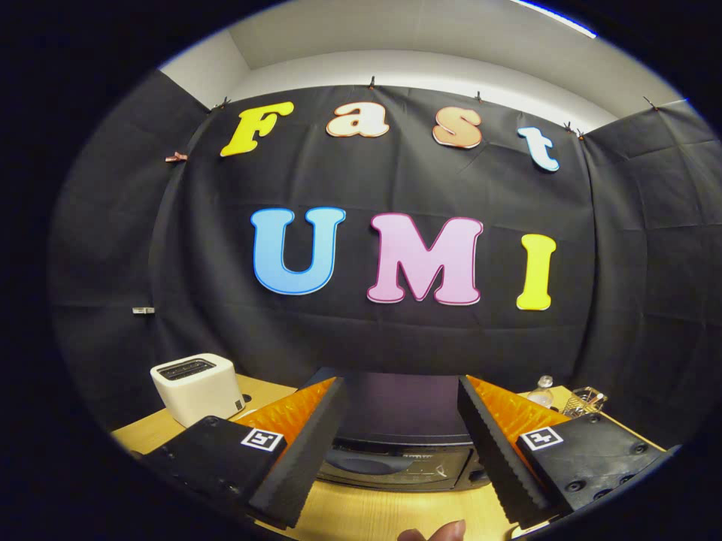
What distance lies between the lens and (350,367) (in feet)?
2.35

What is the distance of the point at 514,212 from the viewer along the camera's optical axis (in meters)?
0.70

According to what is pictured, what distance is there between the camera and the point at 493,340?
680 millimetres

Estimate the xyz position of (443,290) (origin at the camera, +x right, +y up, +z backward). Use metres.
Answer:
(0.245, -0.068, -0.707)

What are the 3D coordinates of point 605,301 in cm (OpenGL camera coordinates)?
(95.5, -13.3, -60.8)

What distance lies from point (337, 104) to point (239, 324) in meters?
1.03

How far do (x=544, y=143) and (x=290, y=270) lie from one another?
3.889 feet

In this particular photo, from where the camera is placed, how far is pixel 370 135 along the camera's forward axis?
0.77m

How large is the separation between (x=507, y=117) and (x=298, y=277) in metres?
1.14

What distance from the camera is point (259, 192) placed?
0.79 m

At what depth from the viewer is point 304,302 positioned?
74.3 cm

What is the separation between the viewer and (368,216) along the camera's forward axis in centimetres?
74.6

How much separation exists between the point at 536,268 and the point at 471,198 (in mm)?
355

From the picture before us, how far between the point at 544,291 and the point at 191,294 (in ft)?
4.23

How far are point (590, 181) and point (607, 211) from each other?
18.0 cm

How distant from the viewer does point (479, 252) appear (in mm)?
706

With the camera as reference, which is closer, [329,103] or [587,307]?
[587,307]

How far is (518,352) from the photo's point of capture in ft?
2.19

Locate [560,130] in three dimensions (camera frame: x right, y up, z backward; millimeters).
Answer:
(924, 833, -705)
